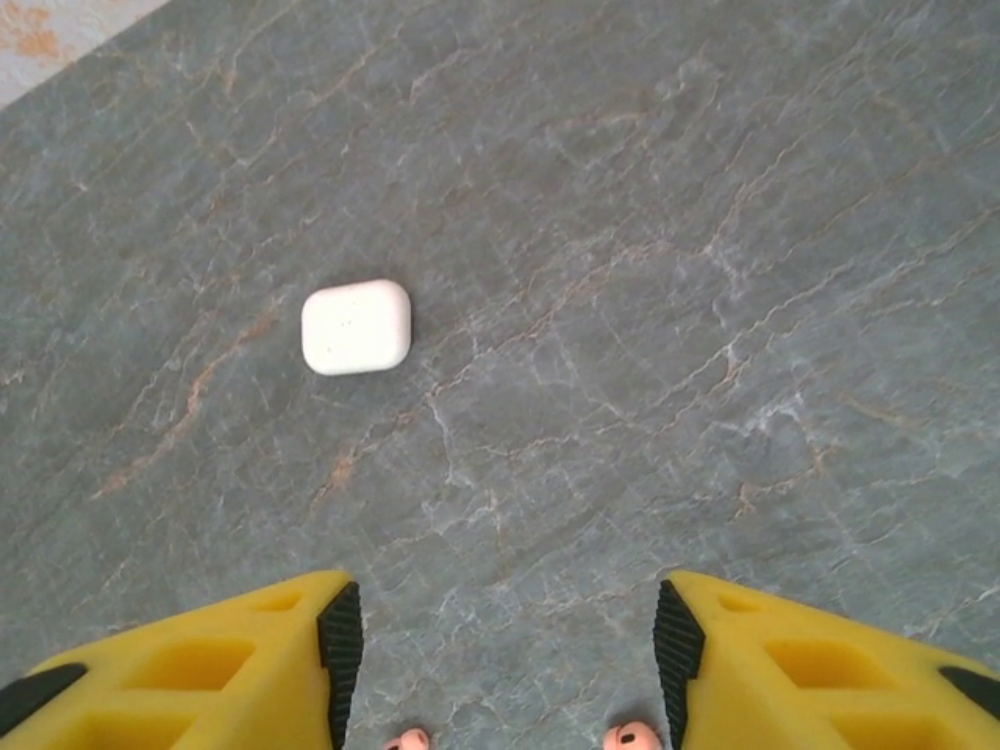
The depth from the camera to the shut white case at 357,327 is 11.6 inches.
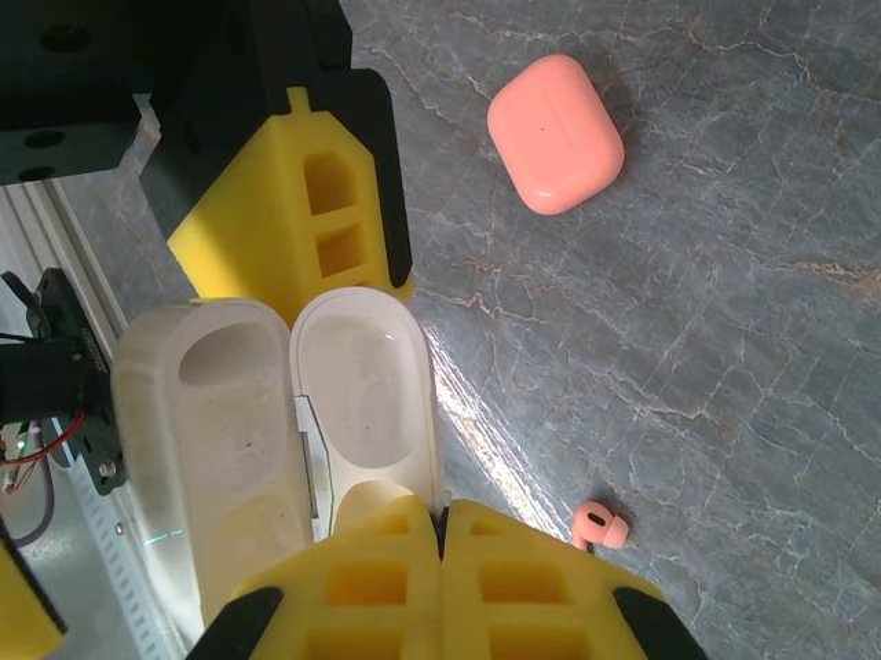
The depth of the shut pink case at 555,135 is 8.2 inches.
